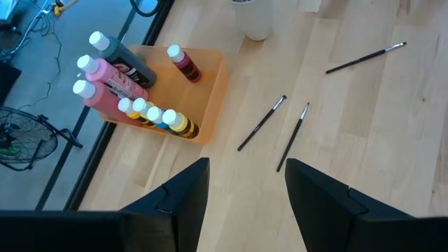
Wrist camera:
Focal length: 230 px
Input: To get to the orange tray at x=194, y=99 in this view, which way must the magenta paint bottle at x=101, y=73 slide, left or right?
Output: right
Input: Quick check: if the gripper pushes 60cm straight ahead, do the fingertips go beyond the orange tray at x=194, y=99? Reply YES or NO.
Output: YES
